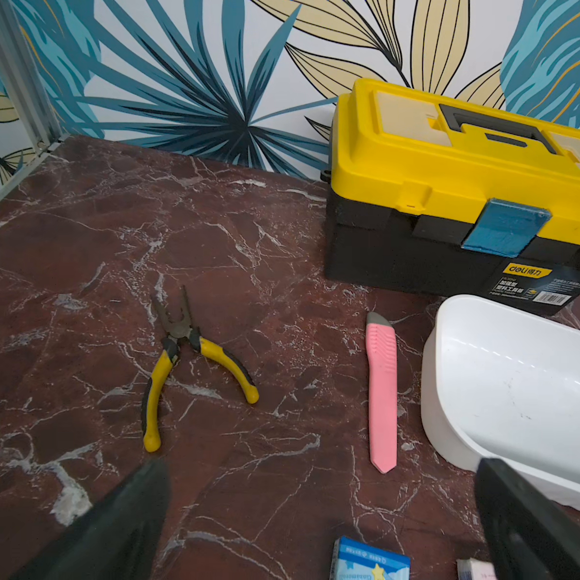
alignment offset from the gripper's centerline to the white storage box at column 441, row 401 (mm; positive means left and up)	[-101, -114]
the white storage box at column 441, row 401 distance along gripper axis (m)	0.141
